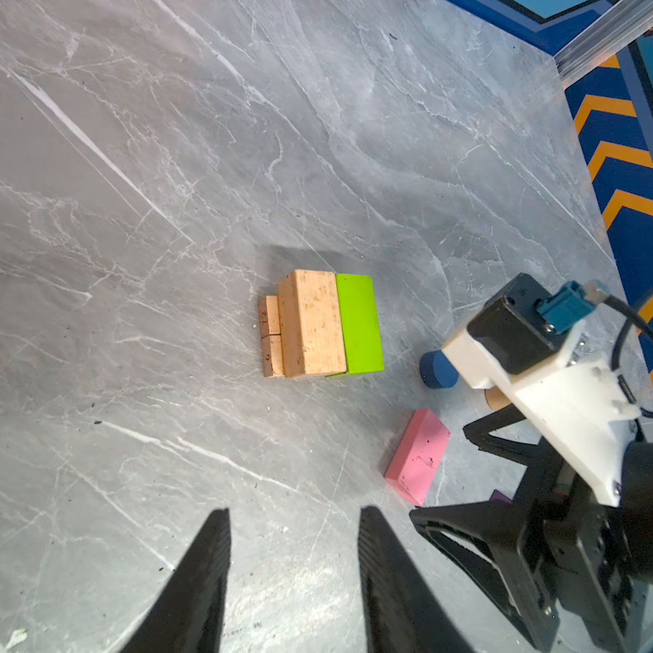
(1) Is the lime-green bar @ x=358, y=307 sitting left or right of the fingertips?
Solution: right
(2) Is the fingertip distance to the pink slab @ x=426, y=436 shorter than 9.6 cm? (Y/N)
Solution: N
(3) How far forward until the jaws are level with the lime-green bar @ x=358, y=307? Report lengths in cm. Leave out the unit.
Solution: 15.5
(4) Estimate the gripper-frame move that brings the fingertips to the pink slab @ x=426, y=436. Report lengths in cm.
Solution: 10.3 right, then 11.3 down, then 15.1 forward
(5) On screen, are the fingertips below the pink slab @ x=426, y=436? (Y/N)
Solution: Y
